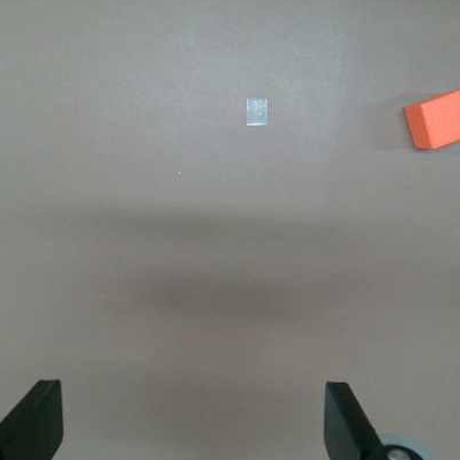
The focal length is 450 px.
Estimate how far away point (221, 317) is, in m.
0.556
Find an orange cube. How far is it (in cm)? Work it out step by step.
Pixel: (440, 120)
Edges: (433, 97), (448, 143)
Apparent span = sqrt((448 - 433)**2 + (143 - 97)**2) = 48 px
Real span ~ 5.1 cm
Distance = focal length * real span / apparent span = 450 * 5.1 / 48 = 47.8 cm
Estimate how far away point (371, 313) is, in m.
0.550
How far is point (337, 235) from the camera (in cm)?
53.2
